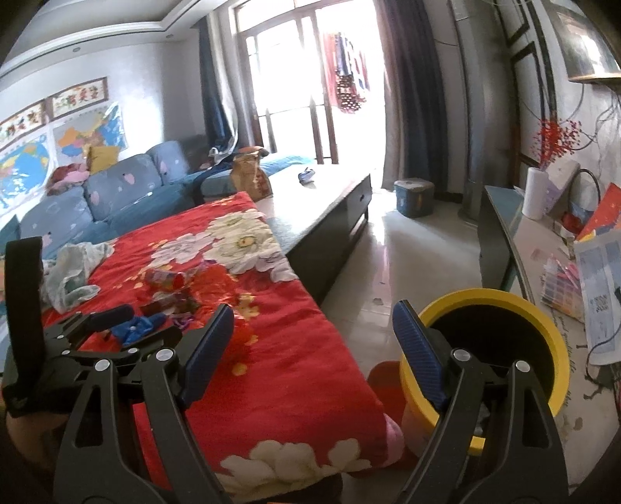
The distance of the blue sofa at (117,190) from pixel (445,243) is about 3.07 meters.
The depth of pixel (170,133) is 2.67 meters.
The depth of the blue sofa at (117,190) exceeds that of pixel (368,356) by 1.09 meters.
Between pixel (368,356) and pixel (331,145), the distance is 2.21 meters.
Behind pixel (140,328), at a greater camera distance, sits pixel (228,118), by 2.14 meters.
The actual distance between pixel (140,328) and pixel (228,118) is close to 2.78 meters.
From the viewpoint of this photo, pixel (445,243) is 1.37 meters away.
